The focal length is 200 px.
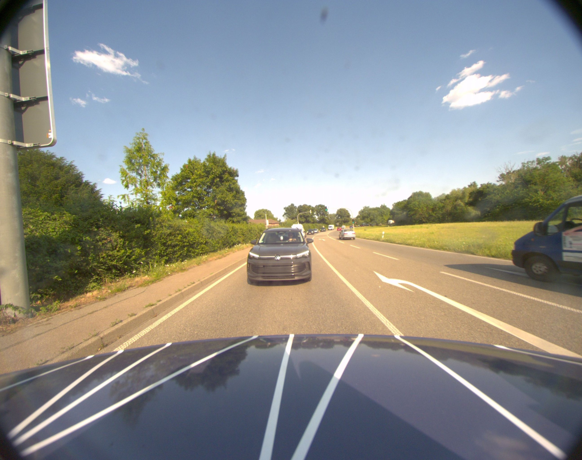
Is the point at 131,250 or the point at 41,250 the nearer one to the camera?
the point at 41,250

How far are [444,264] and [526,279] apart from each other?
266cm

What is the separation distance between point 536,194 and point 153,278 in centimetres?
6614

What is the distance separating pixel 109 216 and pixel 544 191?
72.1 metres

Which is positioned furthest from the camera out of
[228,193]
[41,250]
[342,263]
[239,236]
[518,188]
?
[518,188]

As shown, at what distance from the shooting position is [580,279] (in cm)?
434

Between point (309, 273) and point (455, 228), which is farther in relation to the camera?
point (455, 228)

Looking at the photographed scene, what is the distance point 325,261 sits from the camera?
1050 cm

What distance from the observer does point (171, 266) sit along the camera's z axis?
25.1 feet

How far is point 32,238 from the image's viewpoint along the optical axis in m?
4.30

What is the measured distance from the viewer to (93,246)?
18.2ft

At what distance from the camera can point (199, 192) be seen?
68.5ft

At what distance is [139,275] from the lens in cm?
650

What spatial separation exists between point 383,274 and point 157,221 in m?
8.76

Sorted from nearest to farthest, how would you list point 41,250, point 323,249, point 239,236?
point 41,250
point 323,249
point 239,236

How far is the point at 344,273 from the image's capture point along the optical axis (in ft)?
25.0

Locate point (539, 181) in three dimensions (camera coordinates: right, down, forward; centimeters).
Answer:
(5168, -1054, 4279)

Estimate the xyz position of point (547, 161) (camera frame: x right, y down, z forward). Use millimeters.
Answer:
(51734, -14288, 41333)

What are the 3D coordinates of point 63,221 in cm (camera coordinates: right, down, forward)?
(-567, -28, 508)

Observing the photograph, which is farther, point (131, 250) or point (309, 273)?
point (131, 250)

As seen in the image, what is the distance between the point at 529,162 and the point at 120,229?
70.3m

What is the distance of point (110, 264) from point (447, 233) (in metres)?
26.6

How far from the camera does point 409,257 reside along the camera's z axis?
34.6ft
